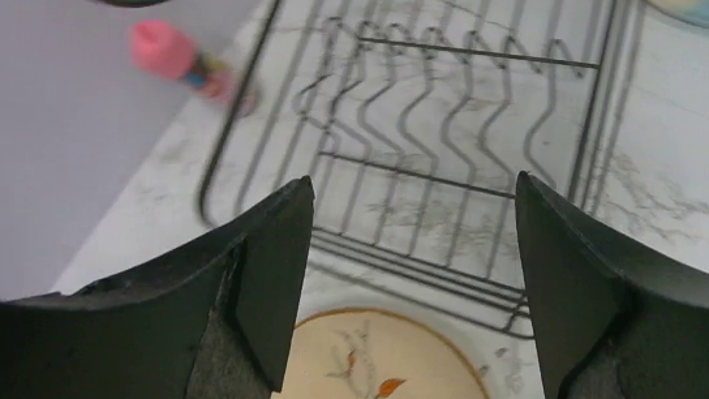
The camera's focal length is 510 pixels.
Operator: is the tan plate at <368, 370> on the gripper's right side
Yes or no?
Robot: no
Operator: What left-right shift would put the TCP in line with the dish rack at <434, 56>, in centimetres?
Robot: right: 1.7 cm
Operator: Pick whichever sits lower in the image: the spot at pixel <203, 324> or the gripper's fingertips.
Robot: the spot at pixel <203, 324>
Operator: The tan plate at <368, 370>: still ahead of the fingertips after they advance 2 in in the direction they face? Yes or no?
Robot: no
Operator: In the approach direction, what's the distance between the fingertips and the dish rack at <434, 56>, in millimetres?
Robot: 256 mm
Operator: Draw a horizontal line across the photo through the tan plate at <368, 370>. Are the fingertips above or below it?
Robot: above
